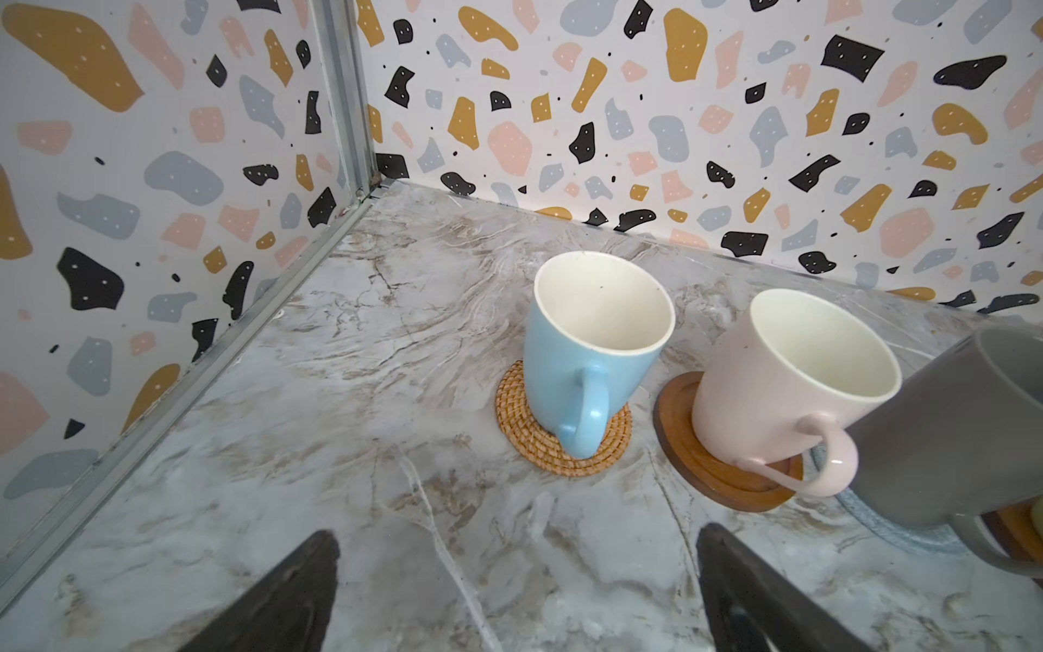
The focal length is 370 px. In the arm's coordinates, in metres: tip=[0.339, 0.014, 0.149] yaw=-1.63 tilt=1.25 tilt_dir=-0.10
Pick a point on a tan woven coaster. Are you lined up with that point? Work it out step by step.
Tan woven coaster: at (538, 444)
Going straight down, the gripper lands at: (479, 648)
Gap right in the image ≈ 0.036 m
Gap up in the image ≈ 0.108 m
Image right, in the arm's axes = (cos(yaw), sin(yaw)) = (cos(-1.63), sin(-1.63)) = (-0.059, -0.998)
Image up, in the arm's axes = (-sin(yaw), cos(yaw)) = (0.998, -0.059)
Move = gap right × image right + gap up × image up = 0.036 × (-0.059, -0.998) + 0.108 × (0.998, -0.059) = (0.106, -0.042) m
Target = tip + move = (0.339, 0.014) + (0.106, -0.042) = (0.445, -0.028) m
Distance to move = √(0.106² + (-0.042)²) = 0.114 m
Lined up (within 0.02 m)? 0.114 ≥ 0.02, so no
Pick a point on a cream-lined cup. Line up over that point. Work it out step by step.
Cream-lined cup: at (773, 417)
Going straight down, the gripper lands at: (479, 648)
Gap right in the image ≈ 0.162 m
Gap up in the image ≈ 0.091 m
Image right, in the arm's axes = (cos(yaw), sin(yaw)) = (cos(-1.63), sin(-1.63)) = (-0.059, -0.998)
Image up, in the arm's axes = (-sin(yaw), cos(yaw)) = (0.998, -0.059)
Move = gap right × image right + gap up × image up = 0.162 × (-0.059, -0.998) + 0.091 × (0.998, -0.059) = (0.081, -0.167) m
Target = tip + move = (0.339, 0.014) + (0.081, -0.167) = (0.420, -0.153) m
Distance to move = √(0.081² + (-0.167)²) = 0.186 m
Already lined up (within 0.02 m)? 0.186 ≥ 0.02, so no
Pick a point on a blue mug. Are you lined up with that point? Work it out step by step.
Blue mug: at (603, 318)
Going straight down, the gripper lands at: (479, 648)
Gap right in the image ≈ 0.074 m
Gap up in the image ≈ 0.166 m
Image right, in the arm's axes = (cos(yaw), sin(yaw)) = (cos(-1.63), sin(-1.63)) = (-0.059, -0.998)
Image up, in the arm's axes = (-sin(yaw), cos(yaw)) = (0.998, -0.059)
Move = gap right × image right + gap up × image up = 0.074 × (-0.059, -0.998) + 0.166 × (0.998, -0.059) = (0.161, -0.084) m
Target = tip + move = (0.339, 0.014) + (0.161, -0.084) = (0.500, -0.070) m
Distance to move = √(0.161² + (-0.084)²) = 0.182 m
Lined up (within 0.02 m)? 0.182 ≥ 0.02, so no
